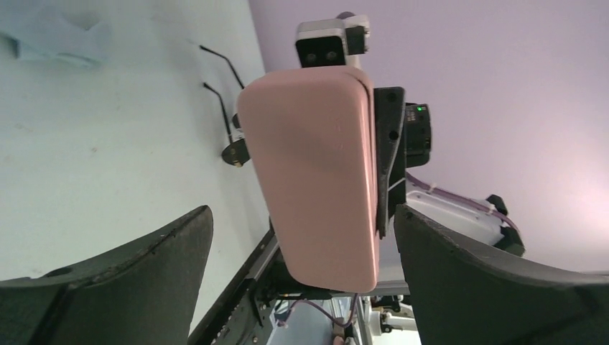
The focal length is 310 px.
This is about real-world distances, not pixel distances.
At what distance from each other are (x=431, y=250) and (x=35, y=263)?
0.288 metres

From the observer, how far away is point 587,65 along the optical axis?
65.4 cm

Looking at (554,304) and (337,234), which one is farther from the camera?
(337,234)

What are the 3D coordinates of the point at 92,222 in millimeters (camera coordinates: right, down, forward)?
(-199, 45, 285)

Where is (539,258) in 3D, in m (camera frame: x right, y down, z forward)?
(0.610, 0.221, 0.797)

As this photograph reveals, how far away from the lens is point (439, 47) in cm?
70.9

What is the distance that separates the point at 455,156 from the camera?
2.534 feet

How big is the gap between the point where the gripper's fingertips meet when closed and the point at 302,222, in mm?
56

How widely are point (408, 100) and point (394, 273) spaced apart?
17.54 inches

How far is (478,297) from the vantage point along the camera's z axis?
0.249 ft

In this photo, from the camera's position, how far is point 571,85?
0.671 meters

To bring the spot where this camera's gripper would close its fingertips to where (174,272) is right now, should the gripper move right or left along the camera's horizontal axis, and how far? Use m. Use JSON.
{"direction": "left", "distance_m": 0.043}

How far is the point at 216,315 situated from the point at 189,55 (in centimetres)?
38.9

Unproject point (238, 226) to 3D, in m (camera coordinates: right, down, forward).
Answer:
(-0.118, 0.091, 0.536)

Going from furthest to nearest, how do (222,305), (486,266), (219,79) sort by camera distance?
1. (219,79)
2. (222,305)
3. (486,266)

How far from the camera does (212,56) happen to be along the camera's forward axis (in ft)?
1.752

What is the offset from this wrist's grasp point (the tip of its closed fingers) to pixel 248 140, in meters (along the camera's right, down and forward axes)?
(-0.031, -0.037, 0.028)

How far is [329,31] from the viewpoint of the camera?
9.87 inches

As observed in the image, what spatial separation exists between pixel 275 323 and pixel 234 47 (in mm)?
555

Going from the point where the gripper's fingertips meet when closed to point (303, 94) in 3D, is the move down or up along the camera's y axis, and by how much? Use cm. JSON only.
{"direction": "up", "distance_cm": 5.7}

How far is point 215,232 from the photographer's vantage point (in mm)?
469

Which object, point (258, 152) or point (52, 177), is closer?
point (258, 152)

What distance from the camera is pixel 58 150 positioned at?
265 mm

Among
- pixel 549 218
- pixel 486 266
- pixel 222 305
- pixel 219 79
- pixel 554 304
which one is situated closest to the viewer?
pixel 554 304

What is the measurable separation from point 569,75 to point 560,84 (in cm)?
2.3

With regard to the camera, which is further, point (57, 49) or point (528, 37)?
point (528, 37)

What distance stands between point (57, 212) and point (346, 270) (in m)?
0.244
